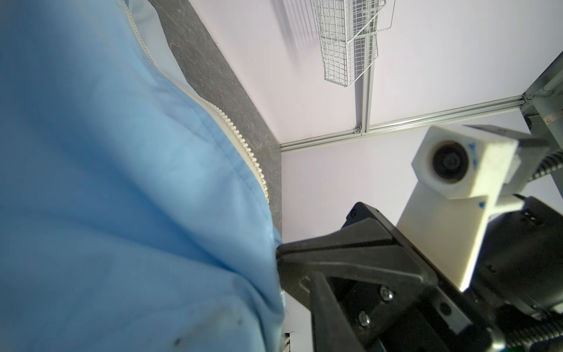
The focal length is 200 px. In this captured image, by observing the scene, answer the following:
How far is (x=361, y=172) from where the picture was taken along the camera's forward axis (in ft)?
2.777

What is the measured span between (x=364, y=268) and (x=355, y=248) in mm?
12

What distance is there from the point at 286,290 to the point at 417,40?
26.75 inches

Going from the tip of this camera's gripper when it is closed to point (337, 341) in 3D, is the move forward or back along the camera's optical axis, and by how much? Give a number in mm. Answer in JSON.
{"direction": "back", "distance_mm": 31}

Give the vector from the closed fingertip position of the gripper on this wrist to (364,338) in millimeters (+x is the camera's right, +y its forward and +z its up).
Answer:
(52, 33, -49)

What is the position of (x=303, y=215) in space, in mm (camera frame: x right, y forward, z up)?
(76, 832, -166)

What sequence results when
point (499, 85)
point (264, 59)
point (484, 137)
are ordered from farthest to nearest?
1. point (499, 85)
2. point (264, 59)
3. point (484, 137)

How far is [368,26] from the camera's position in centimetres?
48.8

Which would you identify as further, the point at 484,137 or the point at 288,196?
the point at 288,196

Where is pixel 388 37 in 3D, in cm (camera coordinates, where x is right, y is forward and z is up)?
(27.5, 52.3, 33.6)

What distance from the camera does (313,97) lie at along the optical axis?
730mm

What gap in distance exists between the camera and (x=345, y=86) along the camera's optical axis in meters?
0.464

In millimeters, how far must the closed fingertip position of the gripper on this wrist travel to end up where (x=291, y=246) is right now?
29

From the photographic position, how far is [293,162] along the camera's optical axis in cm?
94.6

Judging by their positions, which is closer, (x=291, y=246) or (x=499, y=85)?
(x=291, y=246)

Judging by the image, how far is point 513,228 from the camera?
143mm

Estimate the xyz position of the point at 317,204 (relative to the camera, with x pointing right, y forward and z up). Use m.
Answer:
(0.138, 0.842, -0.121)

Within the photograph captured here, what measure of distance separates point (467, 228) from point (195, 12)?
60.1 cm

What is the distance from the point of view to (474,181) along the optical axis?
100 millimetres

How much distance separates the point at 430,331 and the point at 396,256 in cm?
4.3

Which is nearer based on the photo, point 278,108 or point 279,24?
point 279,24

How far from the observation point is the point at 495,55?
0.579m

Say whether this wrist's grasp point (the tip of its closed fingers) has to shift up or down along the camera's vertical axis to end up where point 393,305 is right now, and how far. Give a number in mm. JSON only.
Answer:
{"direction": "down", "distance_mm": 22}

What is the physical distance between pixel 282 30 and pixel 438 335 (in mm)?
611

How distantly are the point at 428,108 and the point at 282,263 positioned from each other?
2.997 feet

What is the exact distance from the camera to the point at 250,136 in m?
0.641

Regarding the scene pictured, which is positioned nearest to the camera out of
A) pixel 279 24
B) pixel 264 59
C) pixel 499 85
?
pixel 279 24
